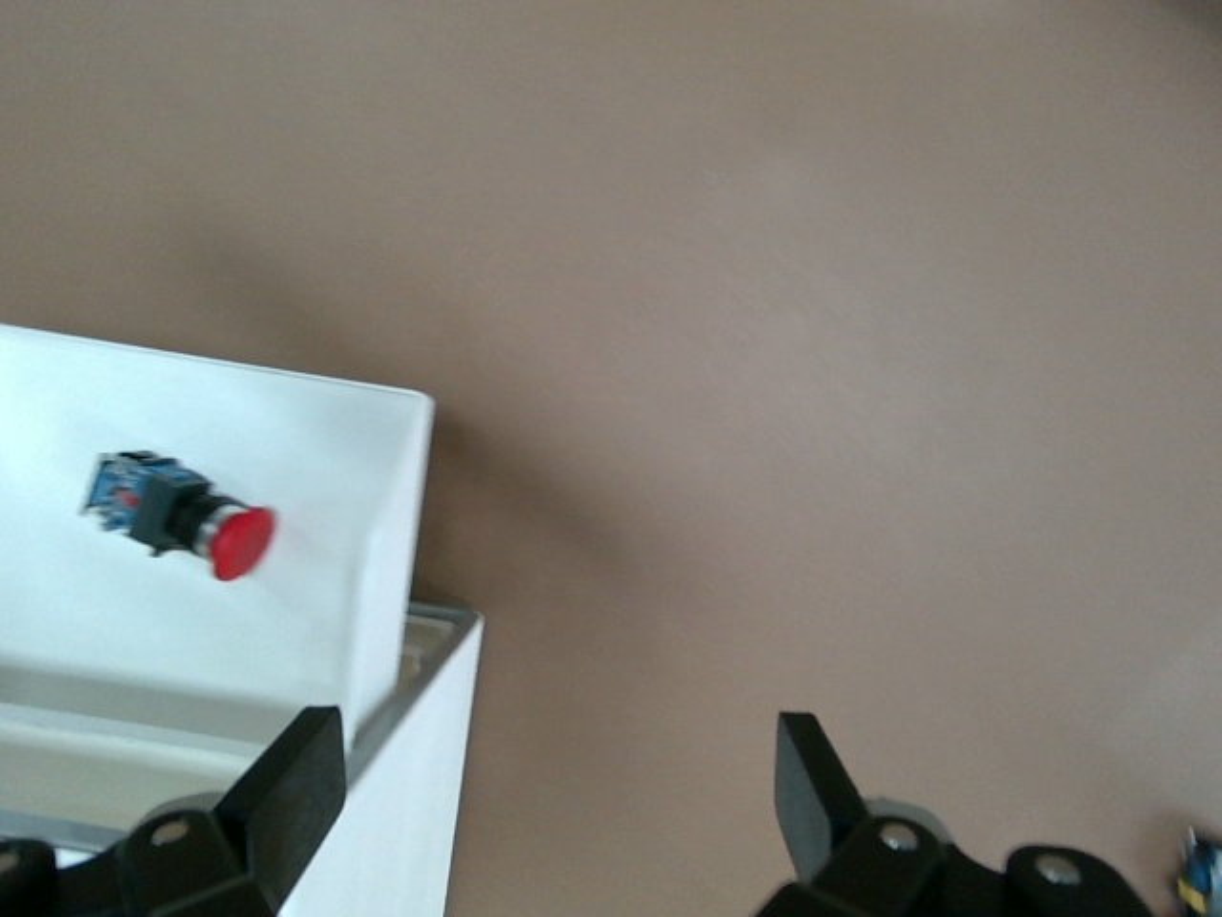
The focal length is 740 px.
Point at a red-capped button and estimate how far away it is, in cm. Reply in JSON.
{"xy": [243, 535], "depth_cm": 34.5}
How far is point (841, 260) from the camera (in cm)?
47.2
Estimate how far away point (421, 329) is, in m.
0.501
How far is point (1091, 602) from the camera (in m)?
0.483
